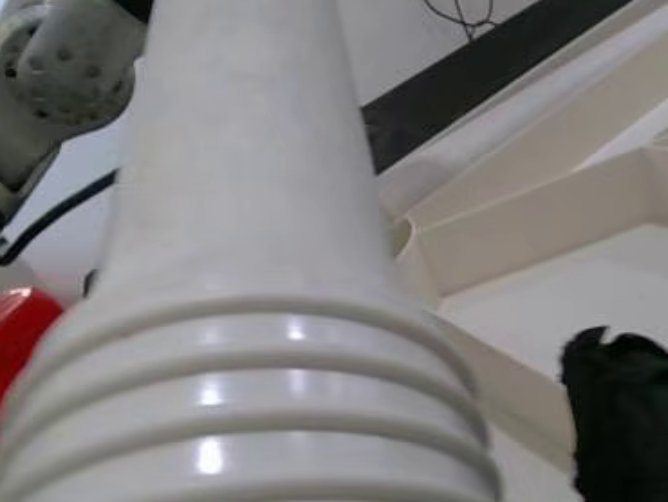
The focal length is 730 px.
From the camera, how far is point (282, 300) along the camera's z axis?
72mm

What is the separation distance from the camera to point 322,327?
7.0 cm

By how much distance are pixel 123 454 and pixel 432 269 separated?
238 mm

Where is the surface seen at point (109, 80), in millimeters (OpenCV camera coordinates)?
(-88, -66, 294)

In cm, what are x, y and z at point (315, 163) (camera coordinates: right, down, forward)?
(-0.2, -1.1, 9.2)

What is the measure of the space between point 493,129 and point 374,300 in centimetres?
28.9

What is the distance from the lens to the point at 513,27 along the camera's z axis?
0.635 metres

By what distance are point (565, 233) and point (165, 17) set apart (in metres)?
0.206

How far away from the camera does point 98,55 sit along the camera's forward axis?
0.937 ft

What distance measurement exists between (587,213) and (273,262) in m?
0.230

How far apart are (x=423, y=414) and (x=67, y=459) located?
0.109 feet

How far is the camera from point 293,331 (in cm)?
6.9

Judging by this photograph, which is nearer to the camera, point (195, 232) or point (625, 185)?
point (195, 232)

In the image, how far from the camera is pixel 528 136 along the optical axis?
1.083 feet

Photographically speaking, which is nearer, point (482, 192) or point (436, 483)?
point (436, 483)

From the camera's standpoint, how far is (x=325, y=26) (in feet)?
0.387

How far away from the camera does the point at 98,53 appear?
11.23 inches

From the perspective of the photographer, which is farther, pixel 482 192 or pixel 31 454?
pixel 482 192

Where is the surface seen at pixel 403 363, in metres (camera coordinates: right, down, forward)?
(0.007, 0.011, 0.069)

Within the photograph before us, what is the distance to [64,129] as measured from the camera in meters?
0.306

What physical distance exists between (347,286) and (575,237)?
0.749ft
